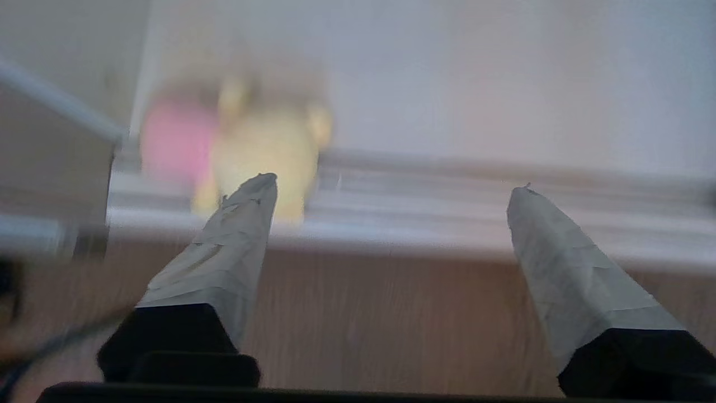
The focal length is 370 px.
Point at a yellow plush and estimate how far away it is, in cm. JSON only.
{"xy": [274, 133], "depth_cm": 36.6}
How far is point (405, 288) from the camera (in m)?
0.492
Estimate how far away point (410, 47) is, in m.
0.470
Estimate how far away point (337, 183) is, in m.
0.440
